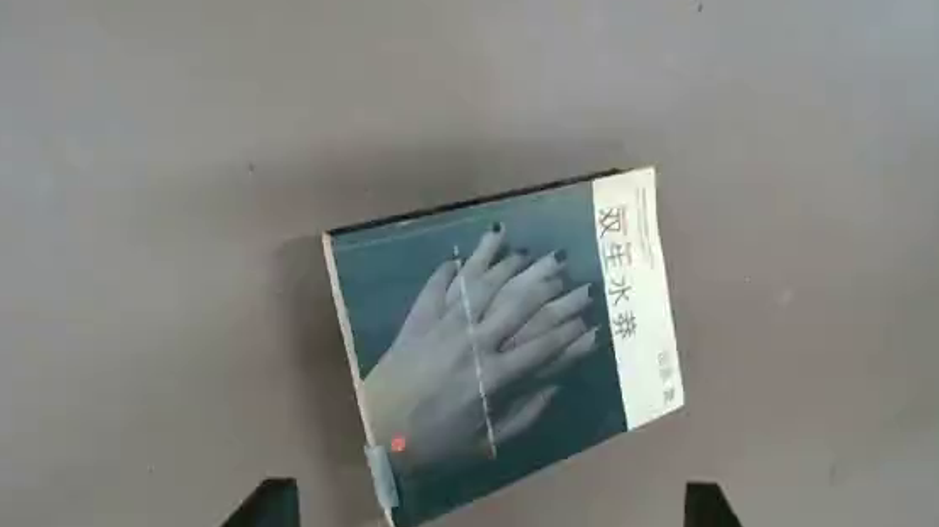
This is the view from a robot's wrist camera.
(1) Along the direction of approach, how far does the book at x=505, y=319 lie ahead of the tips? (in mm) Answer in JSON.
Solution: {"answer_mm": 221}
